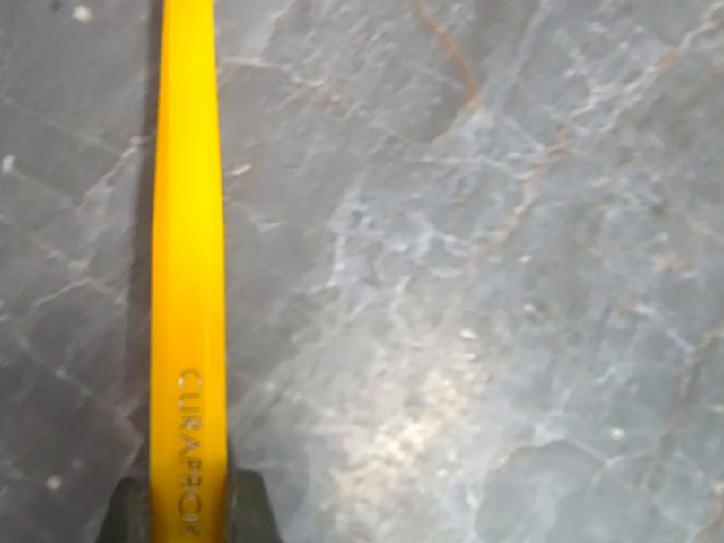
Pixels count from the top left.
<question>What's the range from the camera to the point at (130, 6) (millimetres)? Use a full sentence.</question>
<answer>The point at (130, 6) sits 86 mm from the camera.</answer>
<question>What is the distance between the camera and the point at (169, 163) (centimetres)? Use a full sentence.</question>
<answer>The point at (169, 163) has a depth from the camera of 8.7 cm.</answer>
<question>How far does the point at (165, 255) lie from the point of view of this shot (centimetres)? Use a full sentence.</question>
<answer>From where the picture was taken, the point at (165, 255) is about 8.8 cm away.</answer>
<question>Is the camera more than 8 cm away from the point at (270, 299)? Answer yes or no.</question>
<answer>yes</answer>
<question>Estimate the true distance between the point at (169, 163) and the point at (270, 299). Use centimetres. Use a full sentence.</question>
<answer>The distance from the point at (169, 163) to the point at (270, 299) is 2.7 cm.</answer>
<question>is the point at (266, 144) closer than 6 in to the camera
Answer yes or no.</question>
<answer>yes</answer>
